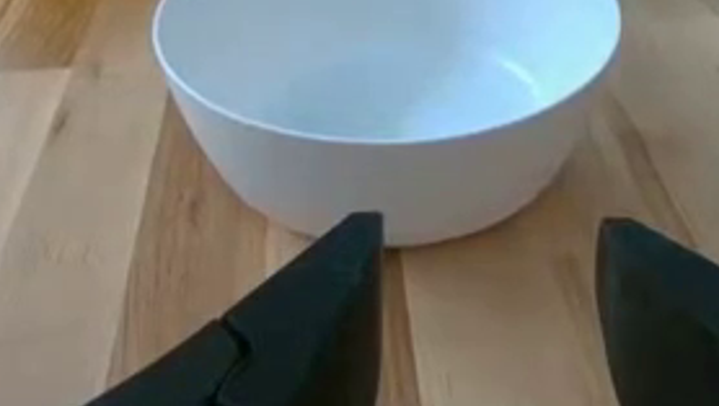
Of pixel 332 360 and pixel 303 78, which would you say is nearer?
pixel 332 360

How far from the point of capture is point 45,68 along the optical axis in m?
0.39

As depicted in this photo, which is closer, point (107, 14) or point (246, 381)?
point (246, 381)

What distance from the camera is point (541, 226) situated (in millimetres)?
288

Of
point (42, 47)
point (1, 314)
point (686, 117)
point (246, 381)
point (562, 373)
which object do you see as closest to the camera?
point (246, 381)

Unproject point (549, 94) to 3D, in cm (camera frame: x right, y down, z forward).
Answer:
(7.5, -4.3, 32.3)

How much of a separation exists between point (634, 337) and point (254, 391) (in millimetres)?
46

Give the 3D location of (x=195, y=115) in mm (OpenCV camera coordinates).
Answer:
(-52, -28, 270)

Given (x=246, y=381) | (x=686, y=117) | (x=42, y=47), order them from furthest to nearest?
(x=42, y=47) → (x=686, y=117) → (x=246, y=381)

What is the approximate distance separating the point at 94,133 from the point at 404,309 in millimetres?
158

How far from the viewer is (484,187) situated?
0.26m

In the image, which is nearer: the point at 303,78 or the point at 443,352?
the point at 443,352

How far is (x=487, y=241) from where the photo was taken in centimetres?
28.5

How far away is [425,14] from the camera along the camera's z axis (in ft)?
1.16

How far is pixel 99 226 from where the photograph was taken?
30.4 cm

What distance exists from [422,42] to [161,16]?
0.385 ft

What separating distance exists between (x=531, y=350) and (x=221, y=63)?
15.9 centimetres

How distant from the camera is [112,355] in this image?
0.857ft

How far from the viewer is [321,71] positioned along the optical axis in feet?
1.16

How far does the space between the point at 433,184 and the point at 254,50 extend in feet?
0.39

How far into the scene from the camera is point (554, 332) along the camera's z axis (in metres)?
0.26

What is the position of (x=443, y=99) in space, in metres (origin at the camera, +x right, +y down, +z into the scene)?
(0.035, -0.043, 0.340)

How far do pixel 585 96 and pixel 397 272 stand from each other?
8.3cm
